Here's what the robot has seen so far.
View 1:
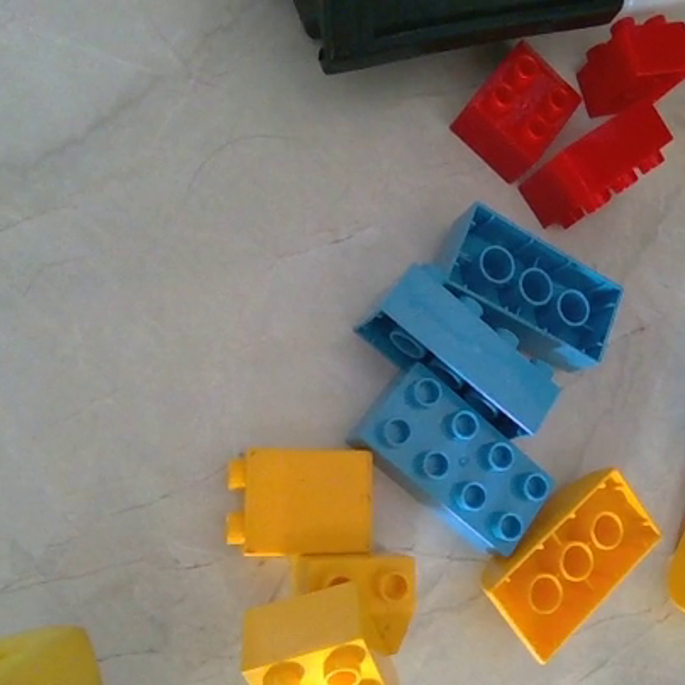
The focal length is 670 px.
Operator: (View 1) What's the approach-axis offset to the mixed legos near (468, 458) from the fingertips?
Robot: ~11.9 cm.
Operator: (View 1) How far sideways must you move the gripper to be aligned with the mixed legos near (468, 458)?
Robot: Right 1.4 cm.
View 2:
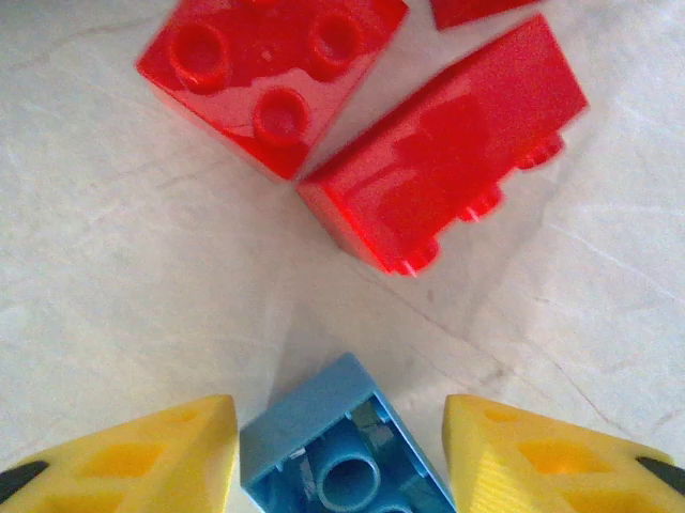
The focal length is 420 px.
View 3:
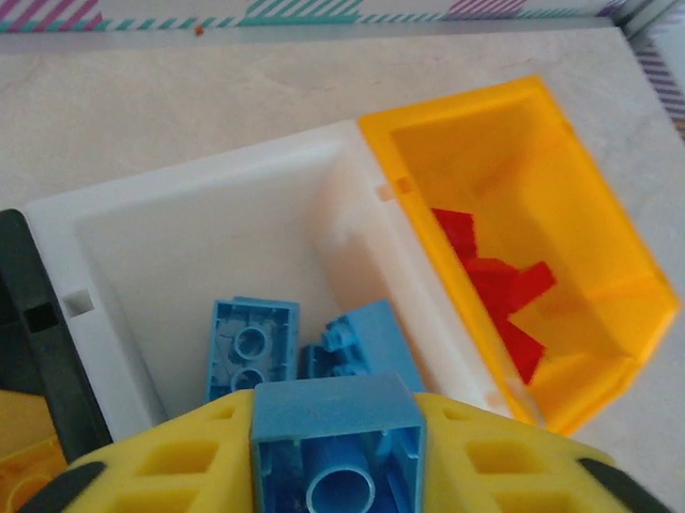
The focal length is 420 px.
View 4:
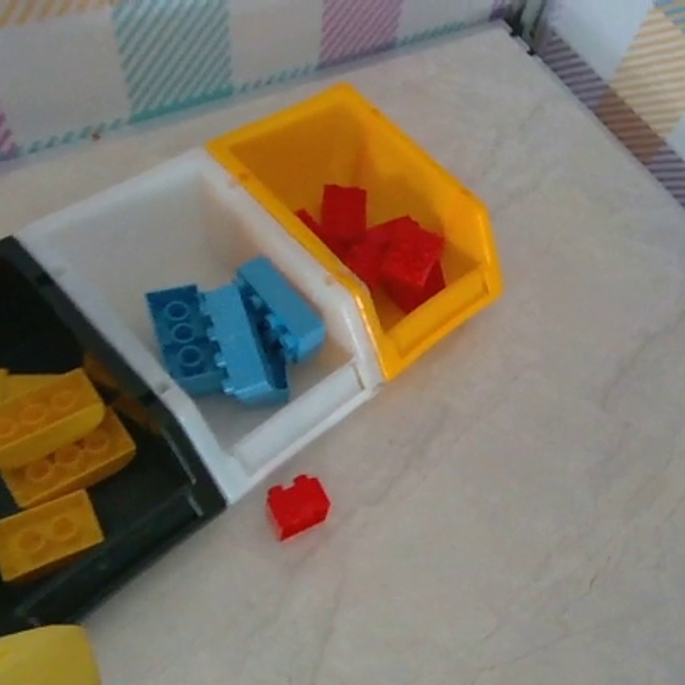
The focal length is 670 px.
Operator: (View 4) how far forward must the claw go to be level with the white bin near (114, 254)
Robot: ~33.4 cm.
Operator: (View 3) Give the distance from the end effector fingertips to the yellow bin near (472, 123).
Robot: ~17.5 cm.
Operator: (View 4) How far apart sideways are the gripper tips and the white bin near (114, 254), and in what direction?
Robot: Left 18.7 cm.
